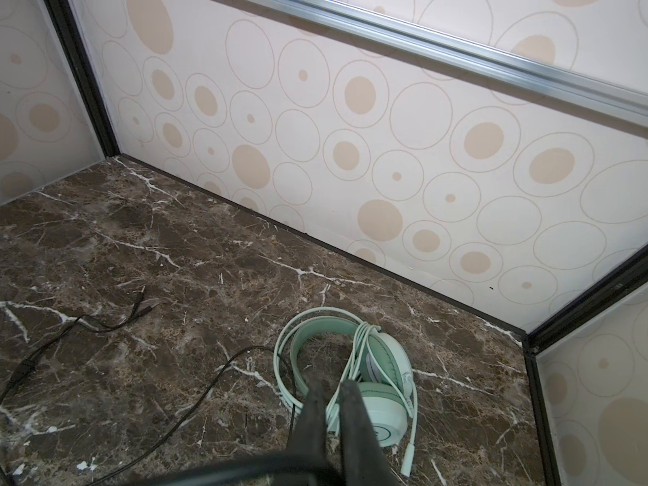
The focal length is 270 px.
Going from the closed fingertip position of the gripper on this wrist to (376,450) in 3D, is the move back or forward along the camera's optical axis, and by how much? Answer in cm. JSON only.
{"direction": "back", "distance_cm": 3.0}

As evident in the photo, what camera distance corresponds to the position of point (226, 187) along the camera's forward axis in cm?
73.3

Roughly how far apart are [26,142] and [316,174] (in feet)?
2.159

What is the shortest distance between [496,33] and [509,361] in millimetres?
539

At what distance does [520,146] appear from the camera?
42.6 cm

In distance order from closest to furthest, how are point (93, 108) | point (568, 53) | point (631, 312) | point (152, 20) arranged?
point (568, 53)
point (631, 312)
point (152, 20)
point (93, 108)

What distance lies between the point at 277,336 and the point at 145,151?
634mm

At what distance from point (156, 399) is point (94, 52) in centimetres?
73.1

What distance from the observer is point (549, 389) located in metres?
0.544

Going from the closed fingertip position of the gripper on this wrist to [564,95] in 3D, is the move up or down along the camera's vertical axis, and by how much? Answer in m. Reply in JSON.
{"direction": "up", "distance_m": 0.233}

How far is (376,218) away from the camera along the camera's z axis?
61.3 centimetres

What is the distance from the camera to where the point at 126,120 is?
0.732 m

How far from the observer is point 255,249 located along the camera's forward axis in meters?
0.621

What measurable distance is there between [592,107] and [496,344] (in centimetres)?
42.5

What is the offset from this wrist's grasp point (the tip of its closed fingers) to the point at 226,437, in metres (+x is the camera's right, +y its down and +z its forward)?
(-0.136, 0.201, 0.289)

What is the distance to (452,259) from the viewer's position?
59.4cm

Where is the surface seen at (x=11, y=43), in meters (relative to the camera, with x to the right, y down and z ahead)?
(-0.616, -0.370, 0.558)

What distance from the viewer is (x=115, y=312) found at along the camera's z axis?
47.4cm

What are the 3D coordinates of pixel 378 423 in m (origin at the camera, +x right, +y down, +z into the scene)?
(0.070, 0.214, 0.345)

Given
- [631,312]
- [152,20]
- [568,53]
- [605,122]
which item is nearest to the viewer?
[568,53]

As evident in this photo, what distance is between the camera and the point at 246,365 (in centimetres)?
45.1

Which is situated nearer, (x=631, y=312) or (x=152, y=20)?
(x=631, y=312)

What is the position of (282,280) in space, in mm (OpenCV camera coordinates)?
(-86, 72, 576)

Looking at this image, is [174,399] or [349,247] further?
[349,247]

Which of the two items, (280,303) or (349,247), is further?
(349,247)

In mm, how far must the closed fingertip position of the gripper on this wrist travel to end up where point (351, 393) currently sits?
13

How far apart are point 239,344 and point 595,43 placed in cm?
64.5
